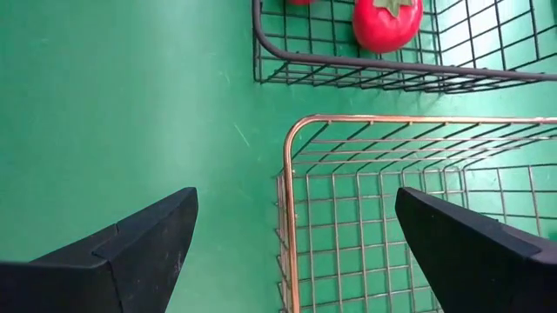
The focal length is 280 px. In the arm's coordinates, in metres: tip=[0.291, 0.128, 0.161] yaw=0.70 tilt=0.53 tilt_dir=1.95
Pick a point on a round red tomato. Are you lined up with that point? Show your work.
Round red tomato: at (385, 29)
Where the gripper would land: (282, 203)
Gap right in the image ≈ 0.115 m
Gap up in the image ≈ 0.162 m
Image right, in the arm's axes = (cos(yaw), sin(yaw)) = (cos(0.70), sin(0.70)) = (0.765, 0.644)
Image up, in the arm's axes = (-sin(yaw), cos(yaw)) = (-0.644, 0.765)
Move = gap right × image right + gap up × image up = 0.115 × (0.765, 0.644) + 0.162 × (-0.644, 0.765) = (-0.016, 0.198) m
Target = tip + move = (0.291, 0.128) + (-0.016, 0.198) = (0.275, 0.326) m
Distance to move = √((-0.016)² + 0.198²) = 0.199 m
Lined up (within 0.02 m)? 0.199 ≥ 0.02, so no
